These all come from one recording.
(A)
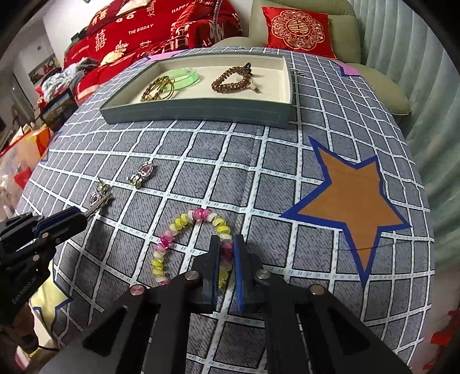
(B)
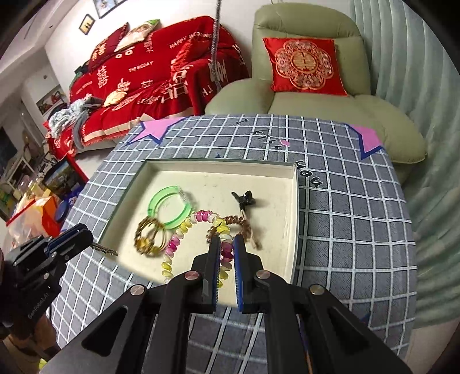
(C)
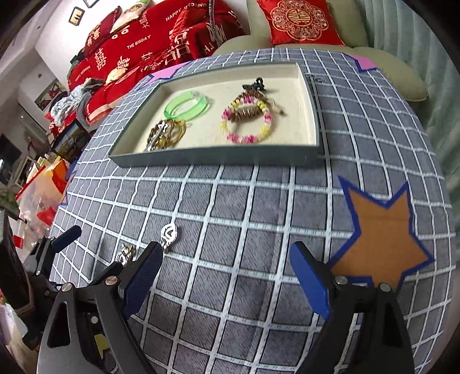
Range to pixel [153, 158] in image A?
Estimated at 183mm.
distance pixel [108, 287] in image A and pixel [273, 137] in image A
~225mm
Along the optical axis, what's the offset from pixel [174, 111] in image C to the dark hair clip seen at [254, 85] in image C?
Close to -52mm.
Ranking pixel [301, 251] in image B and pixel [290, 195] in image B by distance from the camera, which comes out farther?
Pixel [290, 195] in image B is further away.
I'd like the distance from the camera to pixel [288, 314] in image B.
Roughly 49mm.
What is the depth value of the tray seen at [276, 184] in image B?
Around 277mm.
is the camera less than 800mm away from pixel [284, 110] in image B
Yes
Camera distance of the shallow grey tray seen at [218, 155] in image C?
181mm or so.
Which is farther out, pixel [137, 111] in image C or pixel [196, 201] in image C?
The farther one is pixel [137, 111] in image C.
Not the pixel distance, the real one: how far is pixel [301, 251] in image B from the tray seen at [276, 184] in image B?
I'd say 115mm.
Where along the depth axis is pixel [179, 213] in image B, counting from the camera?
Approximately 274mm.
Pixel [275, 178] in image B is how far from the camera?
Its depth is about 285mm.
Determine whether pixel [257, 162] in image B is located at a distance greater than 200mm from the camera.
Yes
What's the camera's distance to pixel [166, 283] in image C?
Close to 155mm.
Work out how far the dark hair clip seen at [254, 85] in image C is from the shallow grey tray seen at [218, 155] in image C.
Best guess: 146mm.
